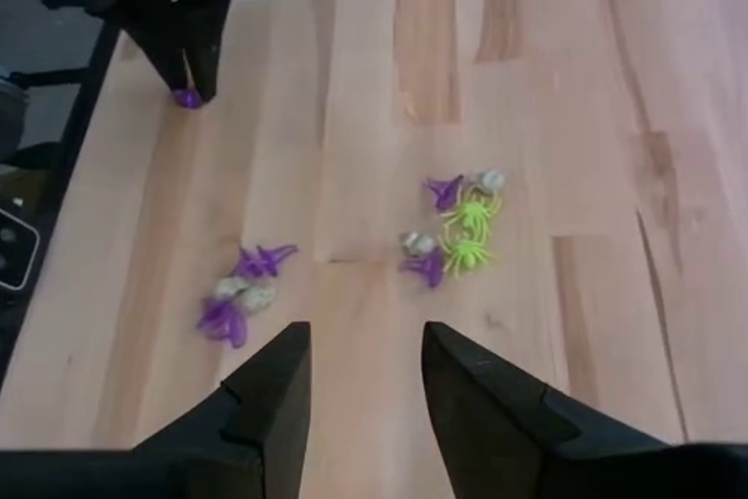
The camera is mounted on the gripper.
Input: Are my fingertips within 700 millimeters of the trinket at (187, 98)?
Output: yes
